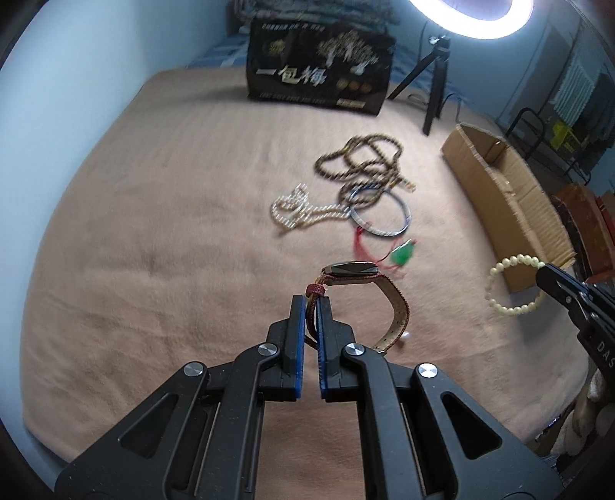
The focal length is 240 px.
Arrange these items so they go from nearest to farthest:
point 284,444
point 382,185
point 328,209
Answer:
1. point 284,444
2. point 328,209
3. point 382,185

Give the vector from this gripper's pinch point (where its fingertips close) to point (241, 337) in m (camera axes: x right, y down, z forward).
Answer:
(-0.053, 0.042, 0.043)

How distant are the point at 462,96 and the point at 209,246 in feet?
3.22

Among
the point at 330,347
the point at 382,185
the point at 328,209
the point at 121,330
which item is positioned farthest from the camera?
the point at 382,185

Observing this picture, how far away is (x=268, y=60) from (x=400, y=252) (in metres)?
0.35

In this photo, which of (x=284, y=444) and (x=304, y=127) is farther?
(x=304, y=127)

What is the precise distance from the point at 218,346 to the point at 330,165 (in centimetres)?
23.3

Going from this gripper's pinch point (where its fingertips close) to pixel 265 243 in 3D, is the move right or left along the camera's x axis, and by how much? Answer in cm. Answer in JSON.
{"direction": "left", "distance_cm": 3.9}

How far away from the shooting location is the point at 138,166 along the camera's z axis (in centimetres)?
24.9

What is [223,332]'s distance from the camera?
6.82 inches

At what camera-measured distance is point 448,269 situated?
225 millimetres

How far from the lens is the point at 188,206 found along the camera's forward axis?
0.23m

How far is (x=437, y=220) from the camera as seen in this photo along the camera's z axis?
0.26 m

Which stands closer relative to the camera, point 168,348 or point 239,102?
point 168,348

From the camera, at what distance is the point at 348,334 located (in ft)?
0.29

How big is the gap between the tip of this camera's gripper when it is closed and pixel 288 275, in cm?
7.6

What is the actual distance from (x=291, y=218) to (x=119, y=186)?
23.2 cm

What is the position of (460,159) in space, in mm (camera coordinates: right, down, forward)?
(226, -123, 283)

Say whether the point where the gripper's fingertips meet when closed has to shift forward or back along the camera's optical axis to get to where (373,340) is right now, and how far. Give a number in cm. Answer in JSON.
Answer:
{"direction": "forward", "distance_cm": 5.3}

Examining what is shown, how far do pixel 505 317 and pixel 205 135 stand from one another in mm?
460

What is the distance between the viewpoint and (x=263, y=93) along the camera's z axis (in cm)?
34.2

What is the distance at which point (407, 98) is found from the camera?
451mm

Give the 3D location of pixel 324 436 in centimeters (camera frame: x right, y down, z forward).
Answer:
(1.3, 15.2, 13.9)

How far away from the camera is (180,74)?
1.295 feet

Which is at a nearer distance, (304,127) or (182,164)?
(182,164)

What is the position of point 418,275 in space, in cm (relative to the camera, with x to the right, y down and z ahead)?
(11.0, 3.4, 21.7)

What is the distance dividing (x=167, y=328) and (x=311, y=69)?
402 millimetres
